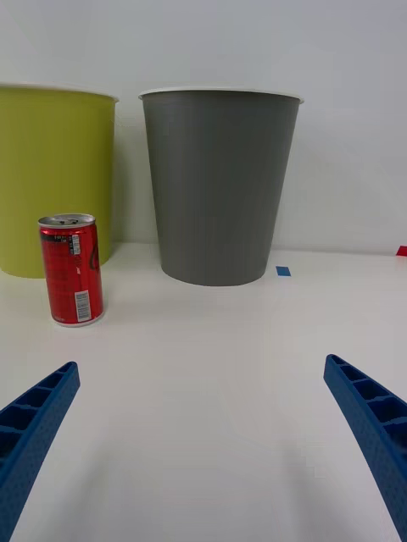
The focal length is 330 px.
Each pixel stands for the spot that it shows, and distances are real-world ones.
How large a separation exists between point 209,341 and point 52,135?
290 mm

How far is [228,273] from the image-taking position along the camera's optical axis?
0.432 m

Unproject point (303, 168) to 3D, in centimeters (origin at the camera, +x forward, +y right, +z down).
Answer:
(53.7, 16.3, -16.7)

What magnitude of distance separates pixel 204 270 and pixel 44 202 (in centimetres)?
21.4

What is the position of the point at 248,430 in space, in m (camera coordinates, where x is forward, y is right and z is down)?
(0.224, 0.031, 0.108)

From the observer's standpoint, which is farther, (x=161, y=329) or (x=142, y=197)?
(x=142, y=197)

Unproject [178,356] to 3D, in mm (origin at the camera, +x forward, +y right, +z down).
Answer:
(297, -21, 76)

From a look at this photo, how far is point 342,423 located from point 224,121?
29.7 cm

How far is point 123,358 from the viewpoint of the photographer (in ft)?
0.955

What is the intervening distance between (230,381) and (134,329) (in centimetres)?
11.6

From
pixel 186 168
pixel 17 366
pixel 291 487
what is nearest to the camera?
pixel 291 487

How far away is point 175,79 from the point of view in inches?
19.37

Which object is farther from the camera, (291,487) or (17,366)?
(17,366)

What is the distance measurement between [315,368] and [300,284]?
0.599 feet

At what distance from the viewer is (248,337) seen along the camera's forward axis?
329 mm

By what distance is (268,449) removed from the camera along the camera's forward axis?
0.211 meters

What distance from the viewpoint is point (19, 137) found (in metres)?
0.366

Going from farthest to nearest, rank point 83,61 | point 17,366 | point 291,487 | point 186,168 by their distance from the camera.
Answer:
point 83,61 > point 186,168 > point 17,366 > point 291,487

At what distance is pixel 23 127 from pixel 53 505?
1.178ft

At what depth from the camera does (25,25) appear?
47.6 centimetres

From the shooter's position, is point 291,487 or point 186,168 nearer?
point 291,487

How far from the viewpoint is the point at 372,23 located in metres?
0.449

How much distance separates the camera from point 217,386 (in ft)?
0.862
